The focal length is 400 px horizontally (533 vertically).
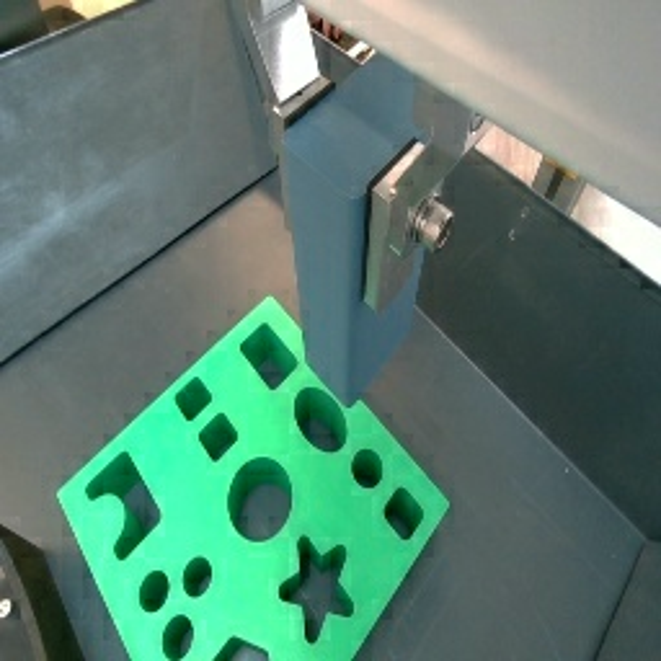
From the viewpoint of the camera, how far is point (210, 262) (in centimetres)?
50.3

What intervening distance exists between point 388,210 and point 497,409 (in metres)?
0.36

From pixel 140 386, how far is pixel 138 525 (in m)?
0.12

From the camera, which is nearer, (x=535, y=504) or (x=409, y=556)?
(x=409, y=556)

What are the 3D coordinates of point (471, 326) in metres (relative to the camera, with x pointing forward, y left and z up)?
(0.436, -0.160, 0.003)

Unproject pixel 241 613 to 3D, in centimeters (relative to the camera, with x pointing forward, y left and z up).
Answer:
(29.1, 5.9, -15.4)

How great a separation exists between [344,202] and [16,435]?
436 millimetres

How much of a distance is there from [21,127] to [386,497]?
18.24 inches

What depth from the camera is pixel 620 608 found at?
0.33 metres

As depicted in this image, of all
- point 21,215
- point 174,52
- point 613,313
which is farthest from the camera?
point 174,52

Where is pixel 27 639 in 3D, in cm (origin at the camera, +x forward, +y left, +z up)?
(28.6, 21.2, -16.6)

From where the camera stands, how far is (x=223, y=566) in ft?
1.00

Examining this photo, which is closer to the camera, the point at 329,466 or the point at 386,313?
the point at 386,313

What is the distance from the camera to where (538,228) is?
0.36 meters

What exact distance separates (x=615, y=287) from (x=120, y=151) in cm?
52.1

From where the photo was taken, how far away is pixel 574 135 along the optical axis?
0.06m

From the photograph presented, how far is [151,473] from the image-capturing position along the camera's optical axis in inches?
13.15

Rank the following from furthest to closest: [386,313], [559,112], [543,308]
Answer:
[543,308]
[386,313]
[559,112]

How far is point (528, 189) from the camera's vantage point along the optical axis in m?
0.36

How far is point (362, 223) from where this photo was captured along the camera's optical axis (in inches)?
4.56

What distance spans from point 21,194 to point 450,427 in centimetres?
49.0

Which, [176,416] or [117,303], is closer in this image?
[176,416]

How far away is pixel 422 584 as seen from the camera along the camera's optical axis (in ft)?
1.14
